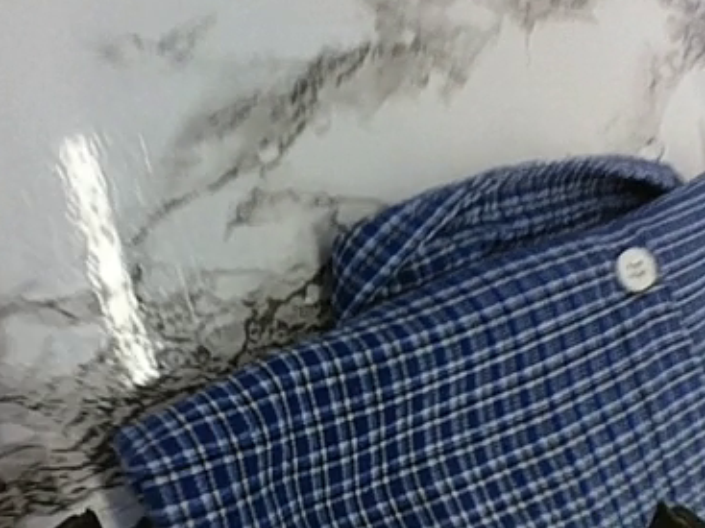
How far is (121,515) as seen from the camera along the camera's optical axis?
0.147m

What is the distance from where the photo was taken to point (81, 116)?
0.153 meters

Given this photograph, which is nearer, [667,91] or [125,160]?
[125,160]

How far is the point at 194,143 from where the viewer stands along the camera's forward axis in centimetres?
16.7

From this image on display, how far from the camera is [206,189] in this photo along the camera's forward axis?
6.57 inches

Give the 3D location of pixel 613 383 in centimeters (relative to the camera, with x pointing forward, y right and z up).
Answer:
(16.6, 7.1, -3.3)

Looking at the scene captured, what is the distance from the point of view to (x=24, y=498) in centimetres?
13.6

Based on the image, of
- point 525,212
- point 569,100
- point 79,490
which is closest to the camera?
point 79,490

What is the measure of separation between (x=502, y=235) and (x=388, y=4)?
0.275ft

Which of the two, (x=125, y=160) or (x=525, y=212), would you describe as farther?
(x=525, y=212)

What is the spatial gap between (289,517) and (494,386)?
5.8cm

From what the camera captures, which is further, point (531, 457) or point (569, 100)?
point (569, 100)

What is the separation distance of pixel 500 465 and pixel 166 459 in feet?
0.258

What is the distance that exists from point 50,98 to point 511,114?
15.1cm

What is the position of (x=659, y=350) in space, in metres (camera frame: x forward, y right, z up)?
(0.174, 0.090, -0.026)

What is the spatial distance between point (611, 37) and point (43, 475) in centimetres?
26.5

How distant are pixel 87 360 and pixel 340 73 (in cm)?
10.9

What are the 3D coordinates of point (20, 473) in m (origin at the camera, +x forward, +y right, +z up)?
(0.137, -0.080, -0.051)

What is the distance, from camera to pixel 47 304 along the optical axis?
0.145 metres

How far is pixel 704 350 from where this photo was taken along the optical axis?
184 mm

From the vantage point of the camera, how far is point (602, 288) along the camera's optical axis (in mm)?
171

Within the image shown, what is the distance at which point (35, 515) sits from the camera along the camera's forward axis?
137 mm

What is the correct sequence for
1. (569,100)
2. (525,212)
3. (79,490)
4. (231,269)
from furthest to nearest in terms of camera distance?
(569,100)
(525,212)
(231,269)
(79,490)
